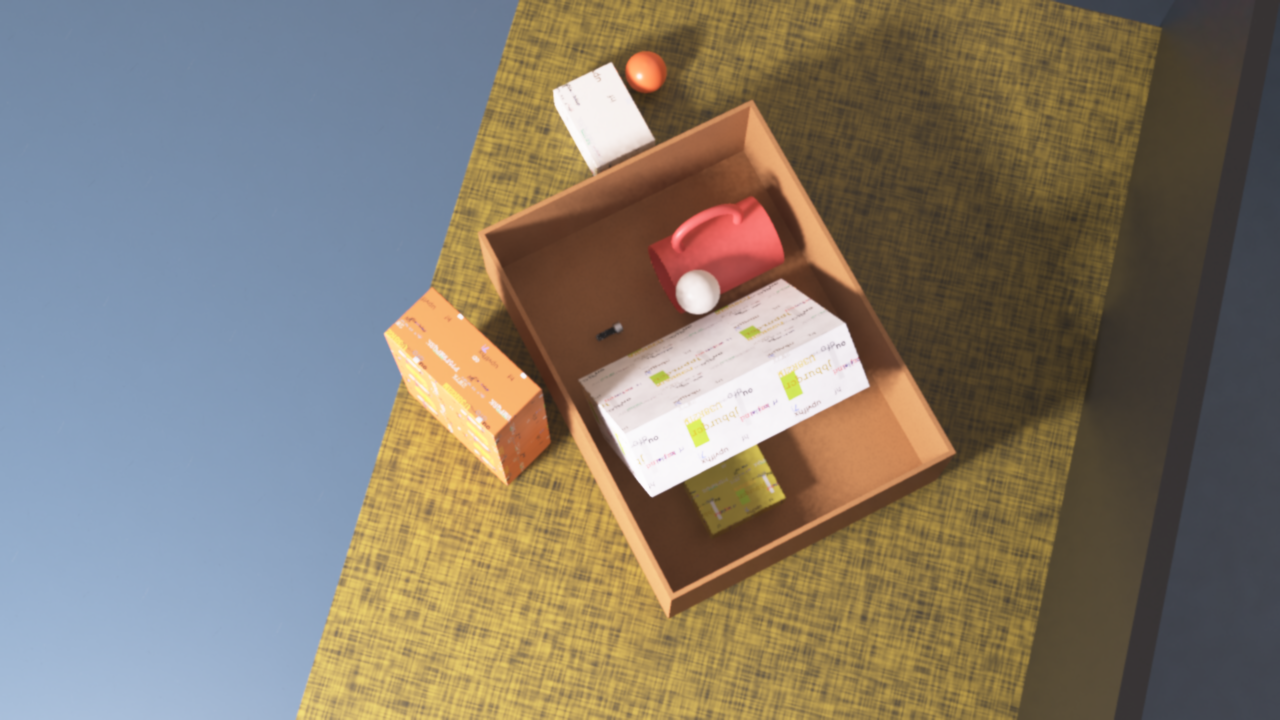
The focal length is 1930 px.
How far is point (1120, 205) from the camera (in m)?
1.995
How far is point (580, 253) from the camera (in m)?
1.975
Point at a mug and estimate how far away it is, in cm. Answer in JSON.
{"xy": [719, 247], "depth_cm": 189.8}
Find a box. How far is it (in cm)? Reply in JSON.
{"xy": [734, 491], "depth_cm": 188.0}
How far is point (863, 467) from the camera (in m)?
1.916
